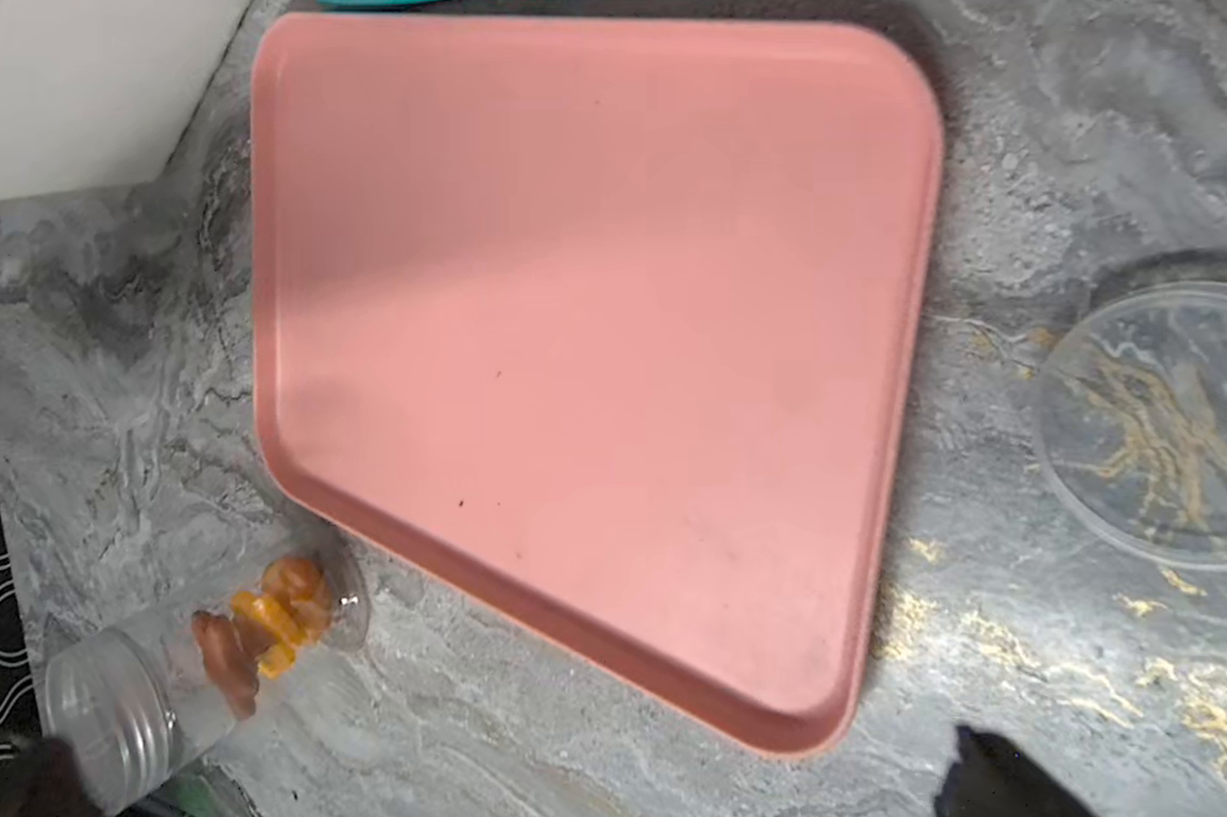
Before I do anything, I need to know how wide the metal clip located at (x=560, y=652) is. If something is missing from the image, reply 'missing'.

missing

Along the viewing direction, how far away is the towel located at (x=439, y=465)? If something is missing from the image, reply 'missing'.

missing

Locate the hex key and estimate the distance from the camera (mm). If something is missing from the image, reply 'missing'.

missing

